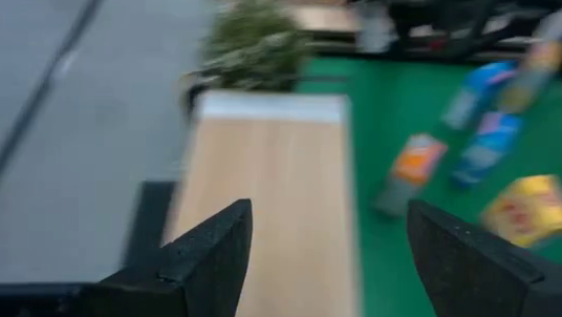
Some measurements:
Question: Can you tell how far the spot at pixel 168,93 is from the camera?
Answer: 179.6 centimetres

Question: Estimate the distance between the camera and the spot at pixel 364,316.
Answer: 45.4 centimetres

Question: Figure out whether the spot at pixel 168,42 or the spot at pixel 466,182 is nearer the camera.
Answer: the spot at pixel 466,182

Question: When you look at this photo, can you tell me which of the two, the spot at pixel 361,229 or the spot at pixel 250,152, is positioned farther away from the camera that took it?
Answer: the spot at pixel 361,229

